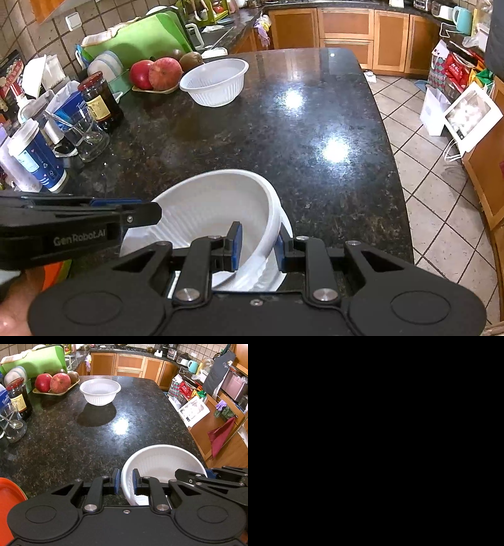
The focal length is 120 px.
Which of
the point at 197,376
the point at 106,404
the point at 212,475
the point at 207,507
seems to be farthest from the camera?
the point at 197,376

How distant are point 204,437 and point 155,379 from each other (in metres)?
1.73

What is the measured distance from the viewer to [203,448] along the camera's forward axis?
1430 millimetres

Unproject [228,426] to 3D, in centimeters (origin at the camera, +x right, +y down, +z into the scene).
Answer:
(112.9, -20.5, 96.1)

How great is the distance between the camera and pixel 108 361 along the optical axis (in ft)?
6.46

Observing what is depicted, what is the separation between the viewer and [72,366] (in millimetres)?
1029

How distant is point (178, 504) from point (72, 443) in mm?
264

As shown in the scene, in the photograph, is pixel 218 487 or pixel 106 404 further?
pixel 106 404

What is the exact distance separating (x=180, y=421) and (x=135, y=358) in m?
2.28

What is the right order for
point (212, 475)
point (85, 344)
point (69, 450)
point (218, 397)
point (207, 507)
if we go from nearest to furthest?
point (207, 507), point (212, 475), point (69, 450), point (218, 397), point (85, 344)

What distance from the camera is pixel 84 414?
34.3 centimetres

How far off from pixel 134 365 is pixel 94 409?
2332mm

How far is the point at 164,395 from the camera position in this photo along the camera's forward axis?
484mm

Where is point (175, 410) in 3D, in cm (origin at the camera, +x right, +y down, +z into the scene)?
(19.4, -13.2, 42.4)

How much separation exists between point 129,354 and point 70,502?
8.413 feet

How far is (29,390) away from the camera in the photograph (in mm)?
391

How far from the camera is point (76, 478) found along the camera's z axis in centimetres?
22.6

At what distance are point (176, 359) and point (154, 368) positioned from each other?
53.2 cm

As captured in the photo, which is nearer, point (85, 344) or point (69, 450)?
point (69, 450)

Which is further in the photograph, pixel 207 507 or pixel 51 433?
pixel 51 433

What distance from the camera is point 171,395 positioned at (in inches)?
91.03

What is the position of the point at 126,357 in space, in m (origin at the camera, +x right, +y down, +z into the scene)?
(0.037, -1.702, 1.949)

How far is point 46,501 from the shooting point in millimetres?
58
